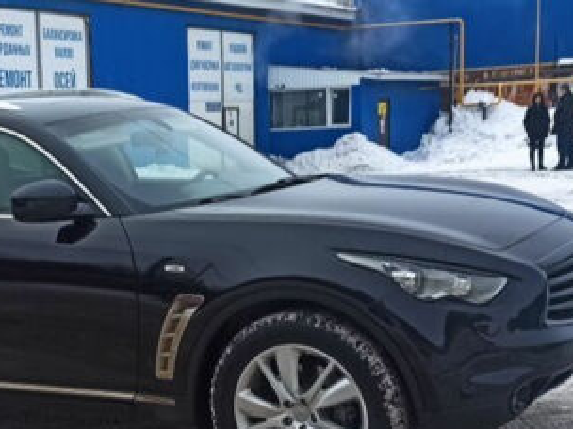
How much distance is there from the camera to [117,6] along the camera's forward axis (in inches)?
792

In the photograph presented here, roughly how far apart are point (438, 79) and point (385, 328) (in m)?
26.2

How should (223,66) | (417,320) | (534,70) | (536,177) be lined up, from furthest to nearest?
1. (534,70)
2. (223,66)
3. (536,177)
4. (417,320)

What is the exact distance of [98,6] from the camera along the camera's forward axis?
64.4ft

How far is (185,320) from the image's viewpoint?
3.74 m

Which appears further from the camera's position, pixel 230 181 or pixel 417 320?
pixel 230 181

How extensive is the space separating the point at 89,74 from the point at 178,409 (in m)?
16.5

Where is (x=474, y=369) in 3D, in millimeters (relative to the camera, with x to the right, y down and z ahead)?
(666, 553, 3451)

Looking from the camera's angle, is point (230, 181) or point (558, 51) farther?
point (558, 51)

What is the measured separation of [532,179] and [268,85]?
10041 millimetres

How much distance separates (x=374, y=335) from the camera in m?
3.52

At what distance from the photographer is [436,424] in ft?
11.4

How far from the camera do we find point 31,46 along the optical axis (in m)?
18.1

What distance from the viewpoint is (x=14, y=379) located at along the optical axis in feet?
13.3

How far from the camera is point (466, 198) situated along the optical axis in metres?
4.30

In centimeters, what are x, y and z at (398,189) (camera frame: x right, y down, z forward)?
(52, -12, 446)

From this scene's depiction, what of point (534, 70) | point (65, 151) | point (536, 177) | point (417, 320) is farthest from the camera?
point (534, 70)

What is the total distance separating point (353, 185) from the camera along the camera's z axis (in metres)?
4.59

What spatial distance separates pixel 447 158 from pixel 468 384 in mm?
22121

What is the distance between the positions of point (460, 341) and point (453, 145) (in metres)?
23.8

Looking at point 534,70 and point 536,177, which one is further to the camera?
point 534,70

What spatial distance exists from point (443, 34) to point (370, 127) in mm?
11483

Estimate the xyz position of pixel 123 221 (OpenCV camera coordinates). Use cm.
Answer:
(-68, 3, 390)
